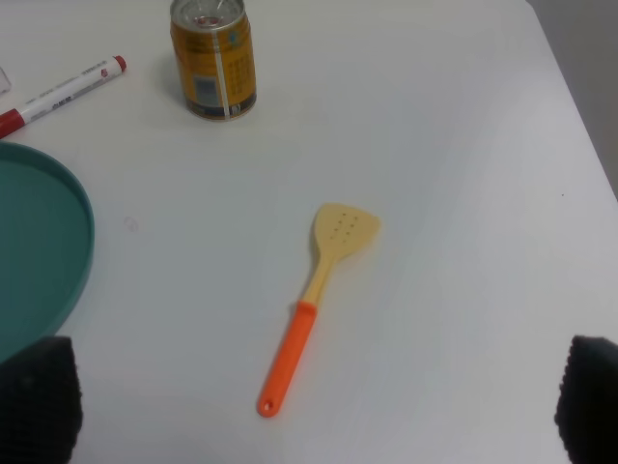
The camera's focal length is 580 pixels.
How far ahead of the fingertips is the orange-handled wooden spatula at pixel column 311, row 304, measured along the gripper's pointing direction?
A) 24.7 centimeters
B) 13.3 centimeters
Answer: A
